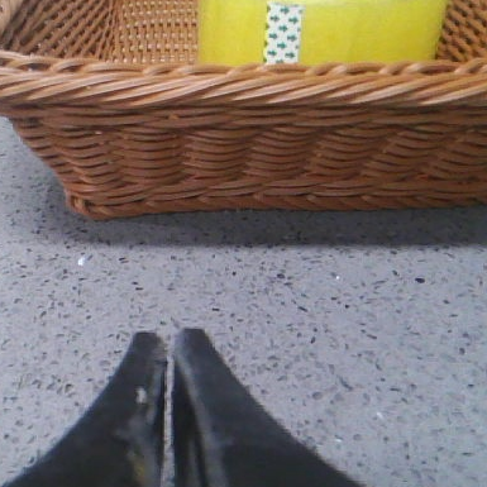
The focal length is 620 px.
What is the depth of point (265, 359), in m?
0.180
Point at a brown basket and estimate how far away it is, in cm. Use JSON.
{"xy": [401, 151], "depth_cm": 20.5}
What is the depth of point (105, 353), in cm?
18.3
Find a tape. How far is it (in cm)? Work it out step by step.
Pixel: (309, 6)
Endpoints: (199, 6), (445, 6)
Size in the image = 445 - 199 = 246 px
Actual size ≈ 10.3 cm
Distance from the camera = focal length · actual size / size in the image = 620 · 10.3 / 246 = 26.0 cm
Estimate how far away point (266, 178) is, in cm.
22.0
